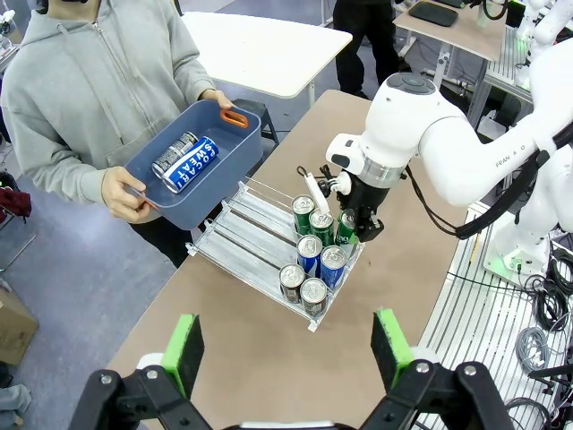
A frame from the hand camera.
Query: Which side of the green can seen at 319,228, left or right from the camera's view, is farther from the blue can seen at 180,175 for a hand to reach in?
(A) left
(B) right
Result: B
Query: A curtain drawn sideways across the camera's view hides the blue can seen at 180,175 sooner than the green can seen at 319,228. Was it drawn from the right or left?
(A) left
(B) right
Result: A
